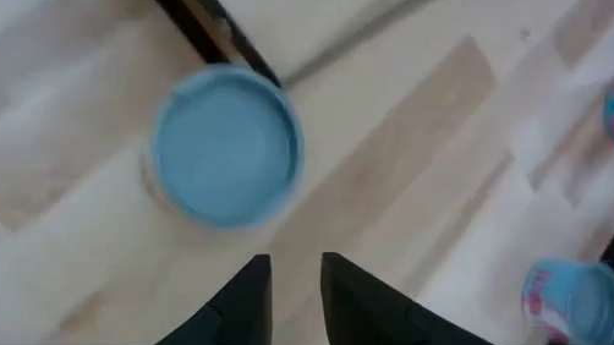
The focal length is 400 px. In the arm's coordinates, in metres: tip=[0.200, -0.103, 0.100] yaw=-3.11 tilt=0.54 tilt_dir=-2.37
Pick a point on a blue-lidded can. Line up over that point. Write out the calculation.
Blue-lidded can: at (571, 291)
Where the gripper would land: (194, 239)
Gap right in the picture ≈ 0.262 m
Gap up in the picture ≈ -0.043 m
Picture right, in the arm's axes = (cos(yaw), sin(yaw)) = (cos(-3.11), sin(-3.11)) = (-1.000, -0.032)
Picture up, in the arm's axes = (-sin(yaw), cos(yaw)) = (0.032, -1.000)
Move = gap right × picture right + gap up × picture up = 0.262 × (-1.000, -0.032) + (-0.043) × (0.032, -1.000) = (-0.263, 0.035) m
Target = tip + move = (0.200, -0.103) + (-0.263, 0.035) = (-0.063, -0.068) m
Distance to move = √((-0.263)² + 0.035²) = 0.265 m
Lined up to begin with (within 0.02 m)? 0.265 ≥ 0.02, so no
